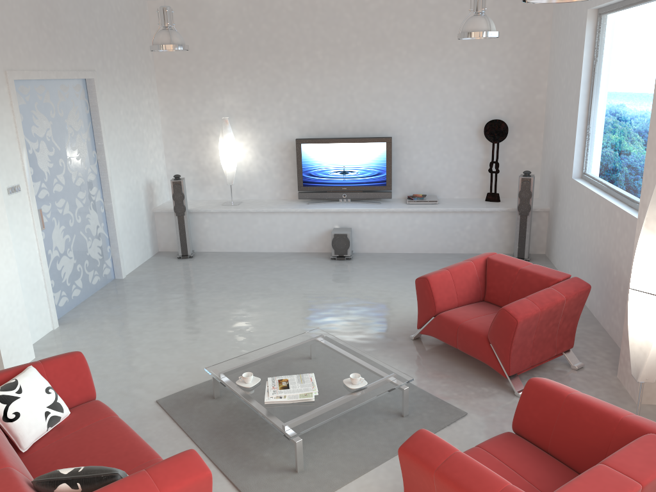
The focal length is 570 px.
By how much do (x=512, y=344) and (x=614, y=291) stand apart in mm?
1546

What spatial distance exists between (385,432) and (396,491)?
0.58 metres

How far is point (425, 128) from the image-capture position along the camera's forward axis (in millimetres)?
8021

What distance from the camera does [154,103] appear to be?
8223 millimetres

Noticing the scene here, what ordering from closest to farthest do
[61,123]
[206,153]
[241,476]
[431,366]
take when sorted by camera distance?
[241,476] < [431,366] < [61,123] < [206,153]

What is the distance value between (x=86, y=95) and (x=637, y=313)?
6.05 meters

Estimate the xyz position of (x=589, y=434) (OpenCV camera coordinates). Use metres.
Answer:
(1.36, 0.98, 2.97)

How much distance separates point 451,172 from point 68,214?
5.06 metres

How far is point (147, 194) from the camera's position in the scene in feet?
26.4

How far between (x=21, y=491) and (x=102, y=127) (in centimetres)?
513

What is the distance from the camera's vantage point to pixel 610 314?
532 cm

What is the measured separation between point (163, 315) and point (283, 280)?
156 centimetres

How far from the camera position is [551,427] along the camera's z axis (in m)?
3.14

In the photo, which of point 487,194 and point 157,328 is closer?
point 157,328

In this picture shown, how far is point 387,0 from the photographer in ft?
24.9

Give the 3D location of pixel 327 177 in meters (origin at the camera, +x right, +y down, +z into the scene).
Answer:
(0.00, -0.99, 8.15)

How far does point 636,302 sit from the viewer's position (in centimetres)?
362

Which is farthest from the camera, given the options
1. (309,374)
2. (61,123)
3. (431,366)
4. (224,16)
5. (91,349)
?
(224,16)

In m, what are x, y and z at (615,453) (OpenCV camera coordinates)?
(1.31, 0.95, 2.59)

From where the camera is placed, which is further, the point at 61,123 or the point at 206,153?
the point at 206,153

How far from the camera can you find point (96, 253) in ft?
22.5

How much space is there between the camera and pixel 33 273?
5.54 meters

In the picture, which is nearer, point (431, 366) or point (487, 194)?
point (431, 366)
